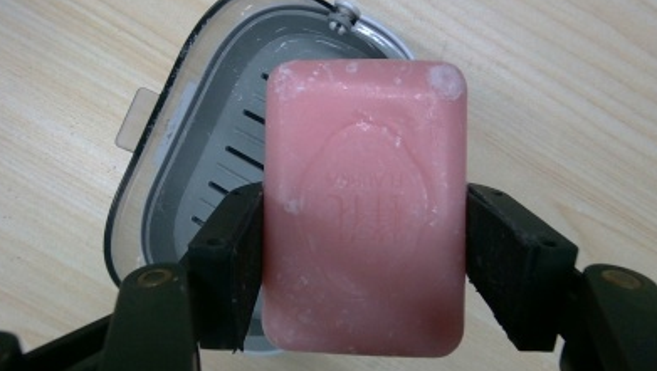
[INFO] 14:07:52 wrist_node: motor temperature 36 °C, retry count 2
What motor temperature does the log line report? 36 °C
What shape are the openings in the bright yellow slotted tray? Elongated slots, but the tray is grey.
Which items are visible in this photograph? Soap bar, slotted soap dish, wood-grain surface, gripper jaws
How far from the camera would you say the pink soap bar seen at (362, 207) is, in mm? approximately 82 mm
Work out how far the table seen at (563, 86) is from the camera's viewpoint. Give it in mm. approximately 175 mm
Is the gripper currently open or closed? The gripper is closed around a pink bar of soap.
